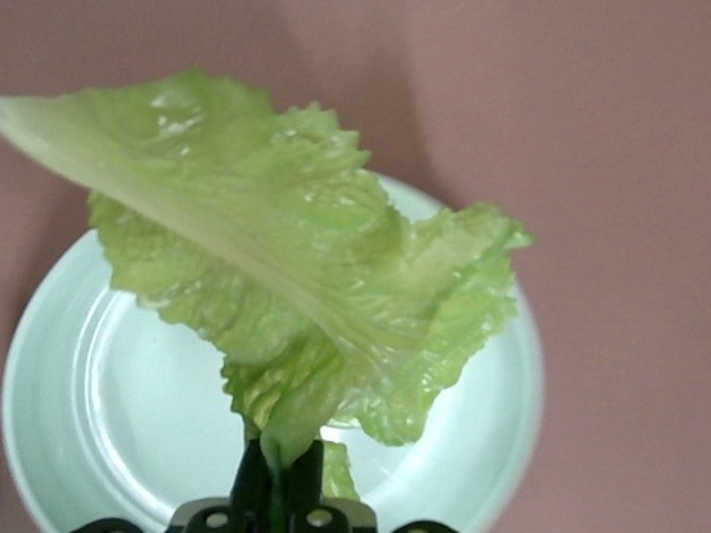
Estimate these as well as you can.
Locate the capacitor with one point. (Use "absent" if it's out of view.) absent
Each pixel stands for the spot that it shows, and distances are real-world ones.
Tell me how far it is between the point at (419,100) and the point at (57,434). 18.3 centimetres
Locate the lettuce and estimate the distance from the camera (centimetres). (Use "absent" if it's out of view.) (287,268), 14.4 centimetres
